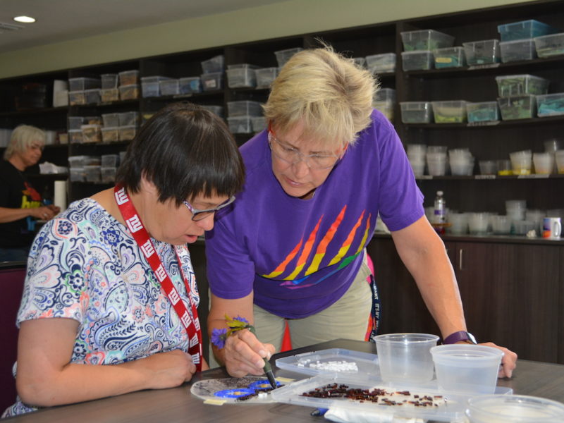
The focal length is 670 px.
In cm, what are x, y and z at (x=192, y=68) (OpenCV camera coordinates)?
(-85, -136, 634)

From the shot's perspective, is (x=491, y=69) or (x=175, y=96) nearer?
(x=491, y=69)

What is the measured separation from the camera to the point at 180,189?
1.41 metres

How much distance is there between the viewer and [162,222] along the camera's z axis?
148cm

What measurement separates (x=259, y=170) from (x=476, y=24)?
3387 millimetres

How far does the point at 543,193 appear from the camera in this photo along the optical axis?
4408 mm

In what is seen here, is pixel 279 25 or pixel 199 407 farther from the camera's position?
pixel 279 25

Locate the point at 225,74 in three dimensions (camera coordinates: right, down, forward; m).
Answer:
(-0.48, -1.15, 5.59)

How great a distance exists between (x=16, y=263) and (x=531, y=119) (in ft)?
11.0

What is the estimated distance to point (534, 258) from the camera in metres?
3.87

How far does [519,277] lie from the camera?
393 centimetres

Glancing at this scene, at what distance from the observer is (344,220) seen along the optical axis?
1.87 meters

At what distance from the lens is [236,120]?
5426 millimetres

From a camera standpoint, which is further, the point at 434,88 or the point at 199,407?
the point at 434,88

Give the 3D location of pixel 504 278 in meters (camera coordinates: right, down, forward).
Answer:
(1.33, 0.40, 3.98)

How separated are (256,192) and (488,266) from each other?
2.67m

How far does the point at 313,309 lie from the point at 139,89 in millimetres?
4635

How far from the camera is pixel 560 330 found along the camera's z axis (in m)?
3.77

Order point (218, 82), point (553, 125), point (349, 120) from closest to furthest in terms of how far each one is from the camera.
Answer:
1. point (349, 120)
2. point (553, 125)
3. point (218, 82)

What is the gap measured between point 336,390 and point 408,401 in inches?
6.1

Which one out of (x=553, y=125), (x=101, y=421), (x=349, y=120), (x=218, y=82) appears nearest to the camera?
(x=101, y=421)

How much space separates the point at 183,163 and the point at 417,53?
11.3 feet

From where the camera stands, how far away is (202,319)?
4770mm
